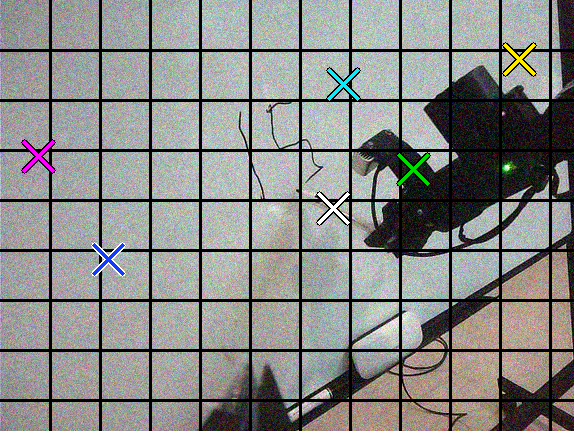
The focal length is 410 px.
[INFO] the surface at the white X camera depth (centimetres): 54.4
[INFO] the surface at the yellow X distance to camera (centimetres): 70.6
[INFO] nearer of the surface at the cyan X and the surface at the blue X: surface at the blue X
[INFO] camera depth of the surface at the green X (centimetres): 42.2
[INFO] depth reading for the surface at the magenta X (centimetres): 42.1
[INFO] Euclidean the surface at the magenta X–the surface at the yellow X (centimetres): 74.2
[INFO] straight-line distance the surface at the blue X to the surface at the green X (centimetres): 35.3
